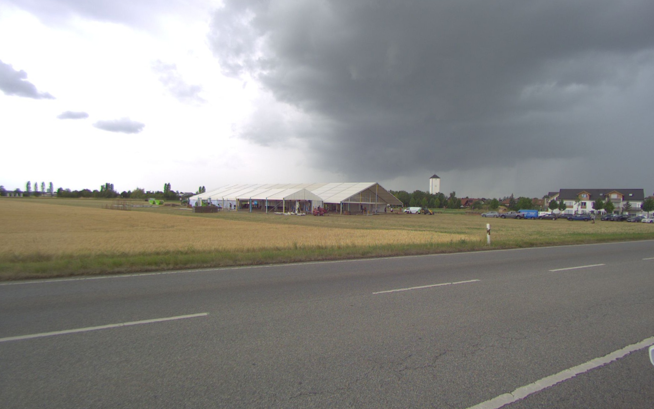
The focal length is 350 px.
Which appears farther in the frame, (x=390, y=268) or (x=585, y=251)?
(x=585, y=251)

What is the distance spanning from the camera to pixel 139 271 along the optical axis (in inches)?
316

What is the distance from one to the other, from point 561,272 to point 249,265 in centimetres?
771

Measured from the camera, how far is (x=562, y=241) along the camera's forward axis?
17.8m

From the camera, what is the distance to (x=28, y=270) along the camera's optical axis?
744 centimetres

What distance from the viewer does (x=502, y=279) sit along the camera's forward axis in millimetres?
7669

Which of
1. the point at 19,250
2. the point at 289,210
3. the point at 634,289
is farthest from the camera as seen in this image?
the point at 289,210

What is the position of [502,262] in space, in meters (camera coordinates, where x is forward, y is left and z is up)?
(10.18, -5.09, -1.62)

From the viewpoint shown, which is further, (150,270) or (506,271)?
(506,271)

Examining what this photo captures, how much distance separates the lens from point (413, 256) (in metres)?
11.3

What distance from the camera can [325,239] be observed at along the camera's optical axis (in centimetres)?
1658

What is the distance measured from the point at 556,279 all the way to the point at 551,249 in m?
7.36

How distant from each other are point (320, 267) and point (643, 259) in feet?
35.3

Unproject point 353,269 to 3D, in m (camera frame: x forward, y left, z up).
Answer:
(8.72, -0.66, -1.55)

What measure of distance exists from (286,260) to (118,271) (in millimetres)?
4056

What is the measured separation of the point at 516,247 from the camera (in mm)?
14713

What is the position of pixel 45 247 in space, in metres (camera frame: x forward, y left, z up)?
(10.53, 8.48, -1.25)

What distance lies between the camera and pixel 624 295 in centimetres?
636

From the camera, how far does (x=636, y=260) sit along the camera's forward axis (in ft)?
36.7

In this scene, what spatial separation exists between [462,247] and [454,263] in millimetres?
4438

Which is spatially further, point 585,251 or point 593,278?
point 585,251

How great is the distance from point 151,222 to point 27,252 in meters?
17.5

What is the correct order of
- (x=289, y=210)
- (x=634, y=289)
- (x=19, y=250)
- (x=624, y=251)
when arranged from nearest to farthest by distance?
(x=634, y=289)
(x=19, y=250)
(x=624, y=251)
(x=289, y=210)
